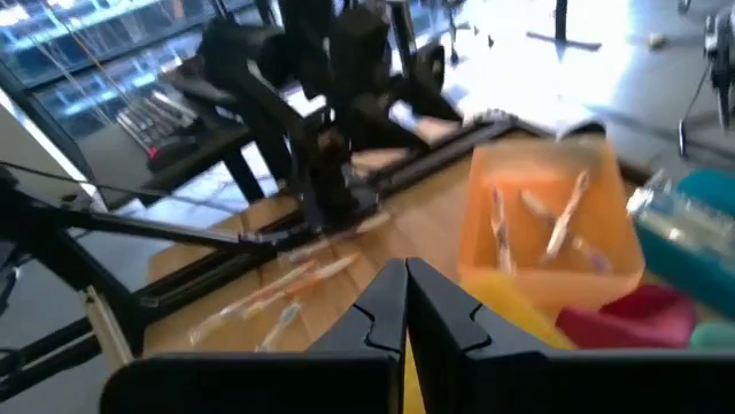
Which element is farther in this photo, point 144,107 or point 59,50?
point 59,50

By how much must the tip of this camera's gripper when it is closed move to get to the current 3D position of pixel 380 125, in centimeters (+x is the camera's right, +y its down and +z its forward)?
(-0.5, -9.1, 22.7)

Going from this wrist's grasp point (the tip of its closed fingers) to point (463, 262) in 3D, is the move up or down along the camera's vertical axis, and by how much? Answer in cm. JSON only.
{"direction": "down", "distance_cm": 4.8}

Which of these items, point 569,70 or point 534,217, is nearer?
point 534,217

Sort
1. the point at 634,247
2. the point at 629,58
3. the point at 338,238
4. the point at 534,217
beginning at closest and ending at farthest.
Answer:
the point at 634,247 < the point at 534,217 < the point at 338,238 < the point at 629,58

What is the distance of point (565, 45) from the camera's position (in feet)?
9.590

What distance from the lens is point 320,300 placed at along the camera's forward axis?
517 millimetres

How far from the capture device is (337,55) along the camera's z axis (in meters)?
0.358

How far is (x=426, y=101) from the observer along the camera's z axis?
362 millimetres

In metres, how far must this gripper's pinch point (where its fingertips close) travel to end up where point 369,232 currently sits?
0.487

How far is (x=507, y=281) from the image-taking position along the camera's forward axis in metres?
0.393

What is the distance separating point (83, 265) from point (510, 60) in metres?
3.159

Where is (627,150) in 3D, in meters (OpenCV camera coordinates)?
(1.256, -0.278, 1.831)

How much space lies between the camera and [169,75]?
45.84 inches

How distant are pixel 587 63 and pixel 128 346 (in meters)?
3.037

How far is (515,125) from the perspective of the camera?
689 millimetres

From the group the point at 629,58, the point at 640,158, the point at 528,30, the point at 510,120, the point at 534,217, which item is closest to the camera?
the point at 534,217

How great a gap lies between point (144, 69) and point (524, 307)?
3.492 metres

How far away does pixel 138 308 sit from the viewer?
21.59 inches

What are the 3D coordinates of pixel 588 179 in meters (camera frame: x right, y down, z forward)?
(0.313, -0.038, 0.540)

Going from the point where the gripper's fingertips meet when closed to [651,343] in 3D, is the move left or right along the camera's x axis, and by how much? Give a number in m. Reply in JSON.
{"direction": "right", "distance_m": 0.223}

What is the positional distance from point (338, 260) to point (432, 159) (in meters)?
0.262

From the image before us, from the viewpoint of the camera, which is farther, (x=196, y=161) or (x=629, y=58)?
(x=629, y=58)

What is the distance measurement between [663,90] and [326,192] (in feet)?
7.884

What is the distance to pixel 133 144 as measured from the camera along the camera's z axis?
3.277ft

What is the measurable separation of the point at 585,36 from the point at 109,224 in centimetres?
343.4

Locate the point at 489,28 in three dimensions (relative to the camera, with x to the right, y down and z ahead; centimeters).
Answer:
(112.0, -173.2, 360.2)
